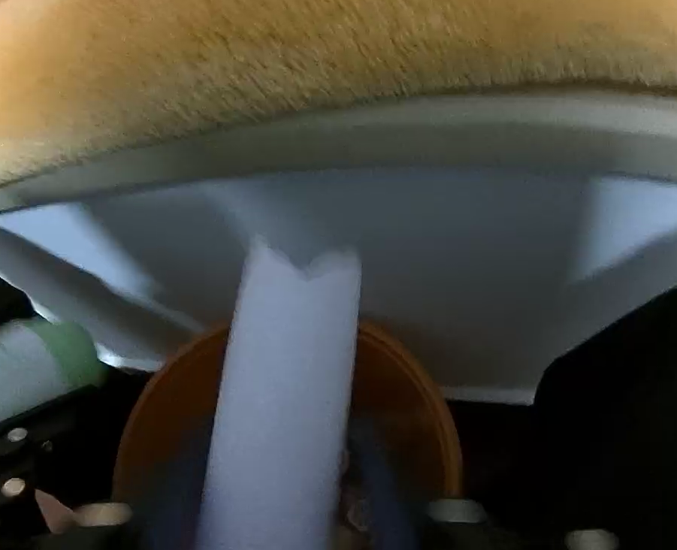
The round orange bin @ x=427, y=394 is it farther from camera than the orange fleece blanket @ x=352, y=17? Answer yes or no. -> yes
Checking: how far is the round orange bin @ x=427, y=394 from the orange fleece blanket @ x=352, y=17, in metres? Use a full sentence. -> In the real scene, the round orange bin @ x=427, y=394 and the orange fleece blanket @ x=352, y=17 are separated by 0.220 m, point to point.
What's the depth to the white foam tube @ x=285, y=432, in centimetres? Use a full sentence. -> The distance from the camera to the white foam tube @ x=285, y=432 is 10.5 cm.
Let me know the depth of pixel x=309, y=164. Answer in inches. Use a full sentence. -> From where the picture was taken, pixel x=309, y=164 is about 6.3 in away.
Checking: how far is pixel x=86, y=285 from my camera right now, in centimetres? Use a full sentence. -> Pixel x=86, y=285 lies at roughly 33.4 cm from the camera.
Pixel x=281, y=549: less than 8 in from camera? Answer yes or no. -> yes
